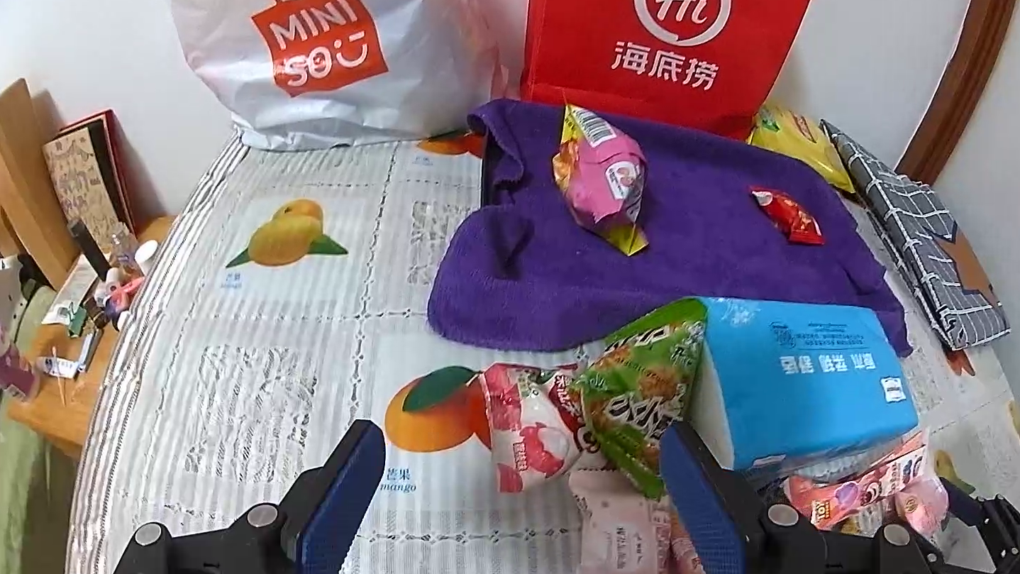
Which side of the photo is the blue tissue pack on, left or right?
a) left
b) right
b
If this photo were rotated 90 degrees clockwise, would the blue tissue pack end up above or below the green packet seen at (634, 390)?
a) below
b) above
a
